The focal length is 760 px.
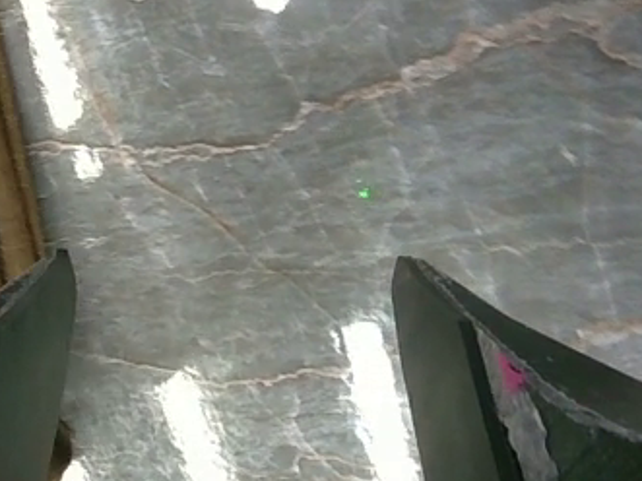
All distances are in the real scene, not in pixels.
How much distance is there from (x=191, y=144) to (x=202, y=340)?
0.061 metres

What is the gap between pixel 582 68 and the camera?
0.473 feet

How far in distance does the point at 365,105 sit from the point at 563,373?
0.081 m

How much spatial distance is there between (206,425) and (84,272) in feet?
0.196

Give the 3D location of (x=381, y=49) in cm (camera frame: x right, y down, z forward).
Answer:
(1.2, -3.8, 15.2)

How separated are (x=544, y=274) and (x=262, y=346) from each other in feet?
0.248

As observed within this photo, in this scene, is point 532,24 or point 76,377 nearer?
point 532,24

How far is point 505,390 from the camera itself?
0.306 ft

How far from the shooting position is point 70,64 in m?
0.173

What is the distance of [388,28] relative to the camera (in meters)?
0.149

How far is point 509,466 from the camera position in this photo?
0.308 feet

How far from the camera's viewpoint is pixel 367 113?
16.0 centimetres

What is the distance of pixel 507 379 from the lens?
3.67 inches

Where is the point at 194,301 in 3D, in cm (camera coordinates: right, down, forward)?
(-3.4, 1.6, 20.3)

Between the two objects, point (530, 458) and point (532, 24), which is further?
point (532, 24)

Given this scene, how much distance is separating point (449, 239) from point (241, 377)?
76mm

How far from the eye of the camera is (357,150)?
6.52 inches

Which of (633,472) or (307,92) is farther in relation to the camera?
(307,92)

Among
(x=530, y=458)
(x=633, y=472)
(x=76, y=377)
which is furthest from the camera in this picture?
(x=76, y=377)

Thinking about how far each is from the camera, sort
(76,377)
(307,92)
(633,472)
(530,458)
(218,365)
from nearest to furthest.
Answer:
(633,472)
(530,458)
(307,92)
(218,365)
(76,377)

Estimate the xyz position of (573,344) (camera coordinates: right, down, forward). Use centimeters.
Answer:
(5.6, 2.3, 17.9)

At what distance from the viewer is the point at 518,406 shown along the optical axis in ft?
0.293

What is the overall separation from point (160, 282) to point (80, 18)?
0.073 m
